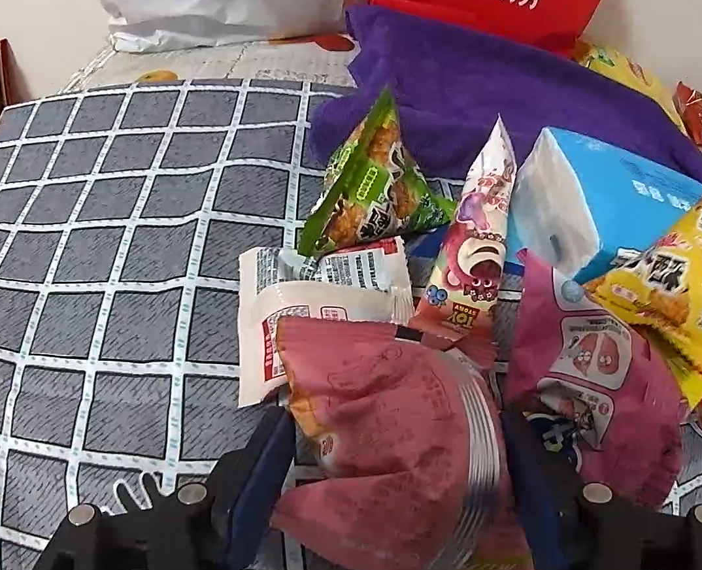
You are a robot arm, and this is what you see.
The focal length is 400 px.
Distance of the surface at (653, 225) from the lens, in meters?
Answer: The camera is 0.147 meters from the surface at (653, 225).
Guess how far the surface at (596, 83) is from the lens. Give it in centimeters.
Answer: I'd estimate 33.6 centimeters.
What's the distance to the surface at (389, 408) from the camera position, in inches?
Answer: Its depth is about 3.8 inches.
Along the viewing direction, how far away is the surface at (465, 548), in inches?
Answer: It's roughly 3.2 inches from the lens.
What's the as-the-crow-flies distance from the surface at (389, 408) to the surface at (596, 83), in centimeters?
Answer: It's about 42.9 centimeters.
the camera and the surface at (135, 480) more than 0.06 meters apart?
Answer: yes
